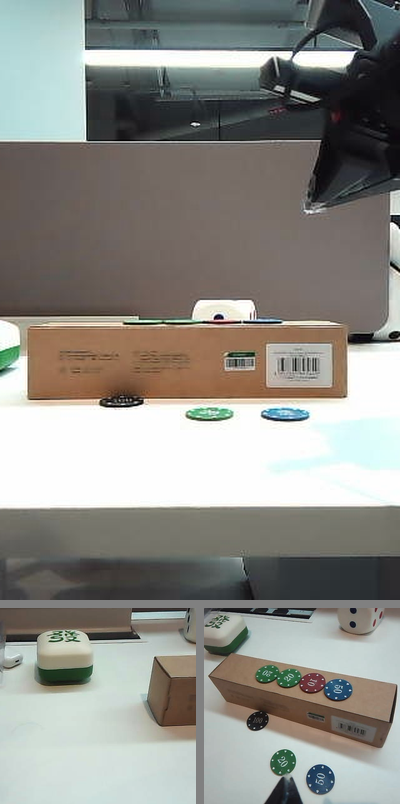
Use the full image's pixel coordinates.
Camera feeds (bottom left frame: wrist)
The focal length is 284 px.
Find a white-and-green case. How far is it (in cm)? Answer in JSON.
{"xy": [64, 657], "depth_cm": 41.6}
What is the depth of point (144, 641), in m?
0.597
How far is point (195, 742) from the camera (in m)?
0.330
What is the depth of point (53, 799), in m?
0.265
